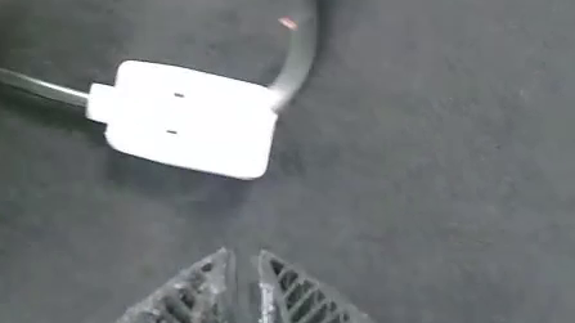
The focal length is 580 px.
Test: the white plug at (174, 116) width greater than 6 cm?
No
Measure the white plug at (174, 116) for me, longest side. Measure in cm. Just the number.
6.0
